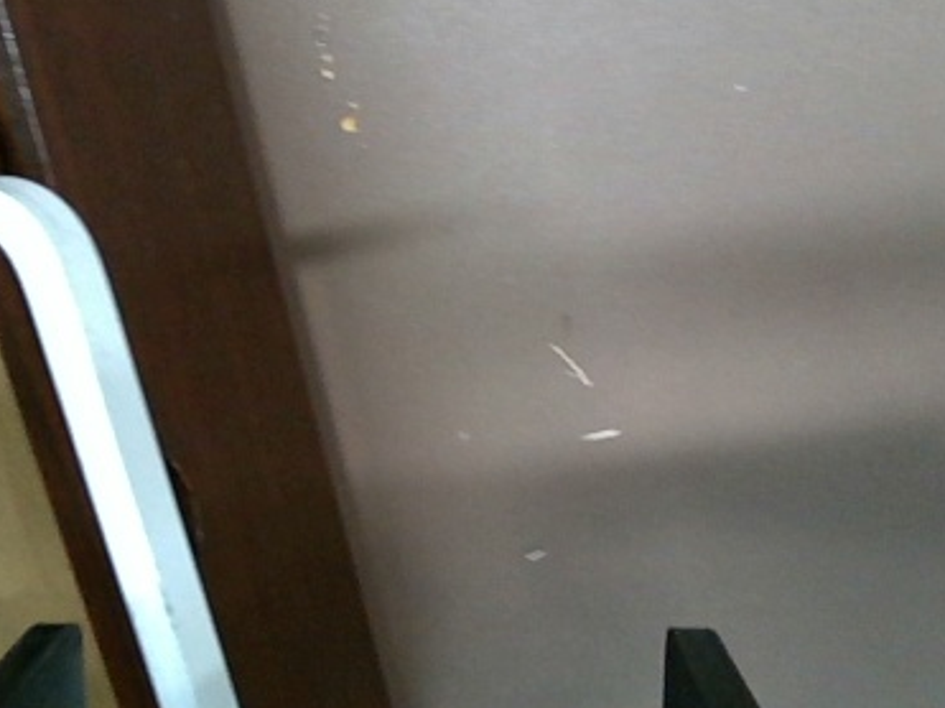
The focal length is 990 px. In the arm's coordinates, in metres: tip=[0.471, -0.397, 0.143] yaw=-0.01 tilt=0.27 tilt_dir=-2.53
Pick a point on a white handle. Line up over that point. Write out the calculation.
White handle: at (110, 449)
Going straight down, the gripper lands at: (510, 363)
Offset right in the image ≈ -0.040 m
Offset up in the image ≈ 0.036 m (as if seen from straight overhead; perspective puts the point's pixel below the landing spot)
Image right, in the arm's axes = (cos(yaw), sin(yaw)) = (cos(-0.01), sin(-0.01)) = (1.000, -0.010)
Image up, in the arm's axes = (-sin(yaw), cos(yaw)) = (0.010, 1.000)
Move = offset right × image right + offset up × image up = -0.040 × (1.000, -0.010) + 0.036 × (0.010, 1.000) = (-0.040, 0.036) m
Goal = tip + move = (0.471, -0.397) + (-0.040, 0.036) = (0.431, -0.361) m
Distance to move = √((-0.040)² + 0.036²) = 0.054 m
Lined up already (within 0.02 m)? 0.054 ≥ 0.02, so no
